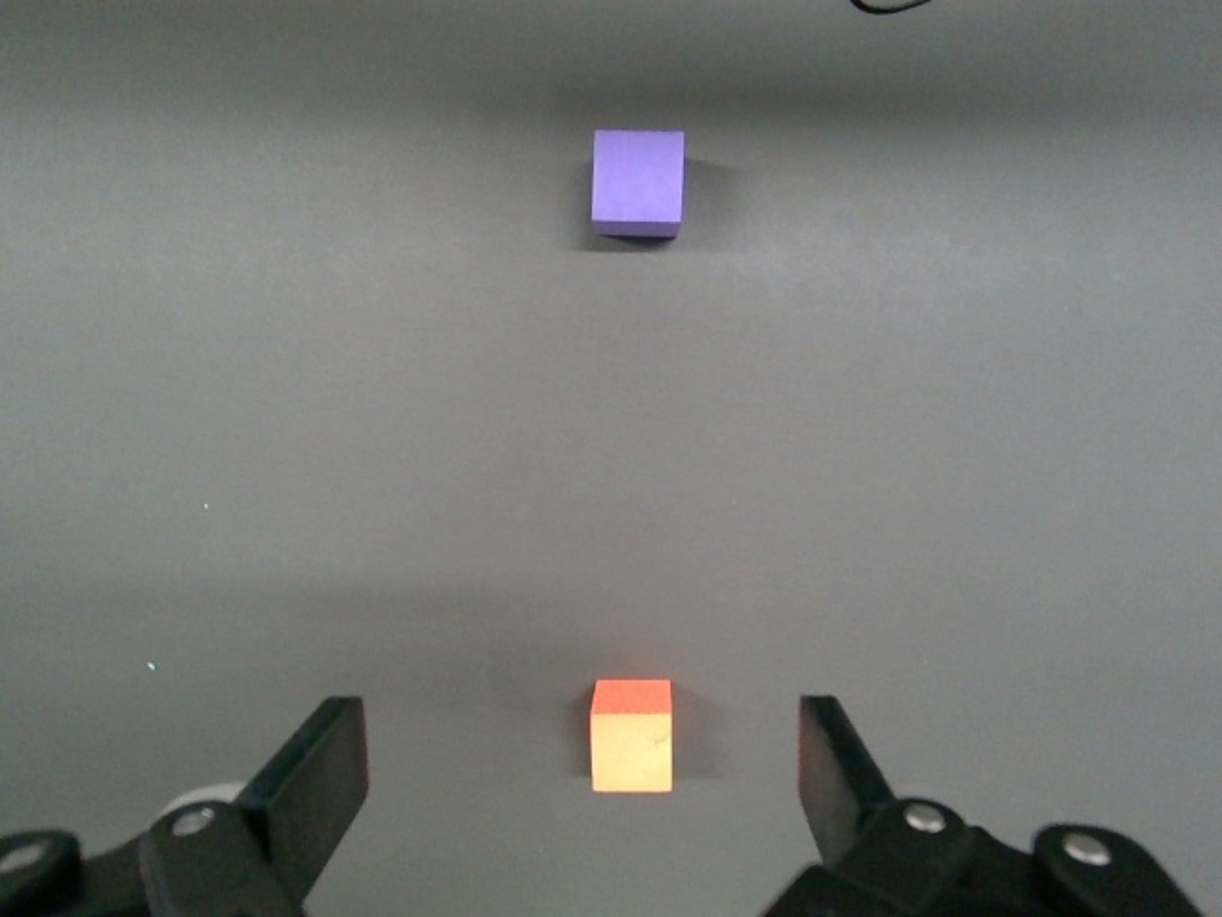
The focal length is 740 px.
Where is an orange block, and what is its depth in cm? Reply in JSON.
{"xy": [632, 732], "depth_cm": 55.4}
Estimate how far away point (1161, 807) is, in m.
0.598
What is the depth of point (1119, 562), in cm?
57.5
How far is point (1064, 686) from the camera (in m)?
0.590
